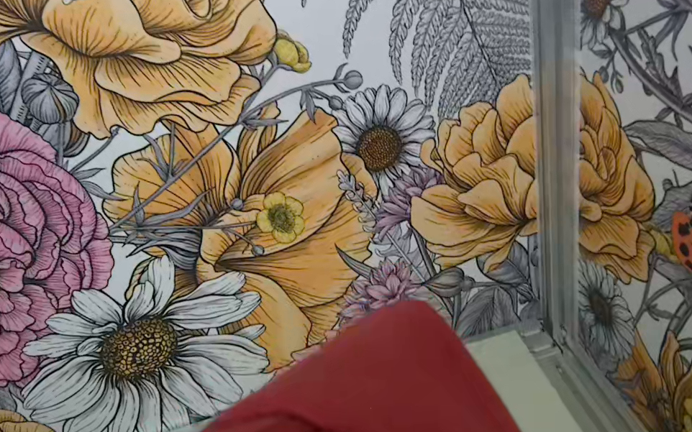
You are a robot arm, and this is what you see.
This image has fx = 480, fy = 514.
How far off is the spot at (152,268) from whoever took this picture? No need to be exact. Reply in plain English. 24 in, roughly.
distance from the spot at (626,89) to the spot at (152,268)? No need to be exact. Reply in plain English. 22 in
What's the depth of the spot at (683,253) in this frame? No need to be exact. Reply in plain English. Roughly 17 in.
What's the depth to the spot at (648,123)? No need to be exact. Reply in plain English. 17 in or so.
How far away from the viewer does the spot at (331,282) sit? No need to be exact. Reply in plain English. Somewhere near 25 in.
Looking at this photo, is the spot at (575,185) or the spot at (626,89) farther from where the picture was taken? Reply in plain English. I'd go with the spot at (575,185).
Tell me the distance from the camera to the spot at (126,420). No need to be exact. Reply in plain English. The camera is 27 in from the spot at (126,420).
